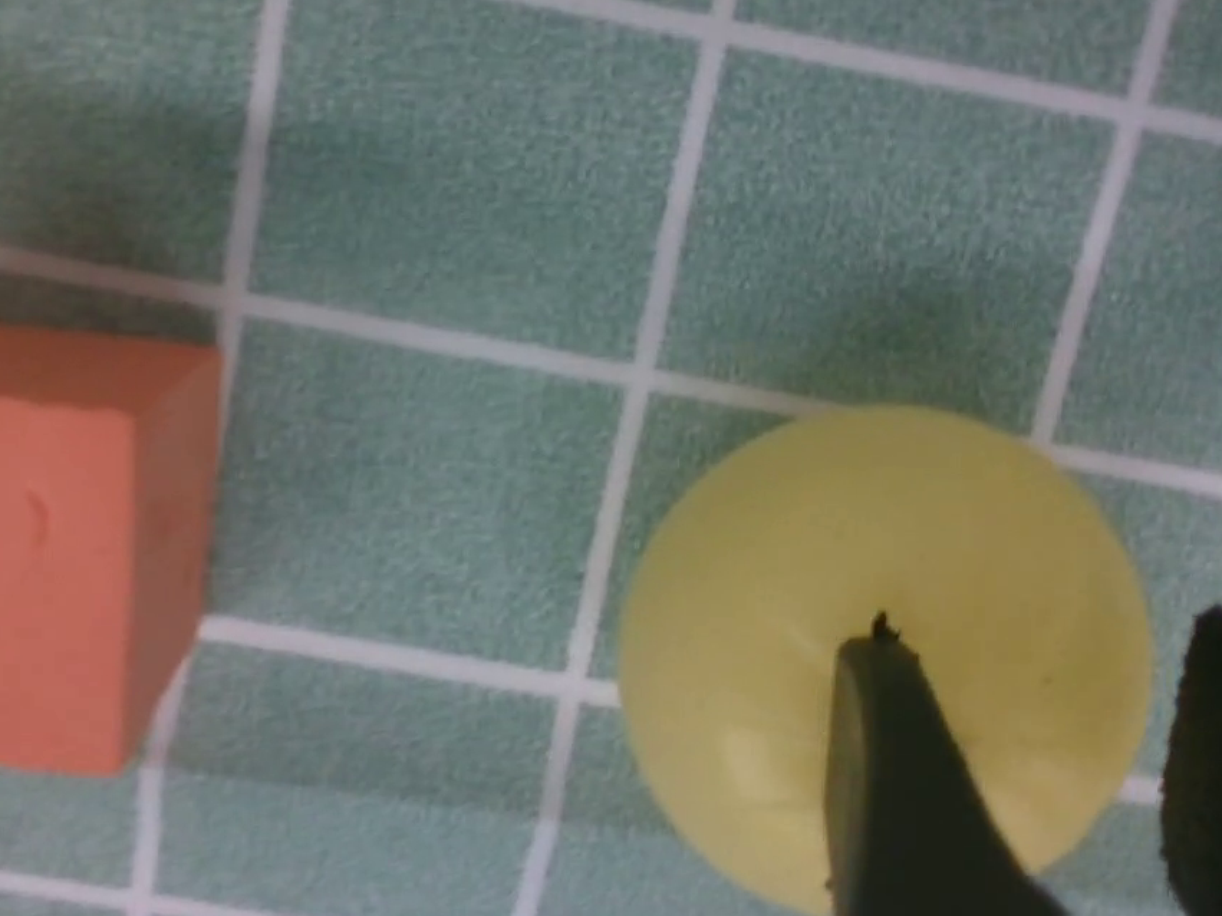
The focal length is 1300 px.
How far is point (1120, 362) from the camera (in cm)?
14.8
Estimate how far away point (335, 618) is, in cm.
15.5
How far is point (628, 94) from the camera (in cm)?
14.1
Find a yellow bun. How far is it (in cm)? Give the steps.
Pixel: (888, 508)
Opposite edges: (624, 703), (1143, 600)
Size in pixels = sqrt((1143 - 624)**2 + (703 - 600)**2) = 529 px
Actual size ~ 5.1 cm
Distance from the camera = focal length * actual size / size in pixels = 1300 * 5.1 / 529 = 12.5 cm
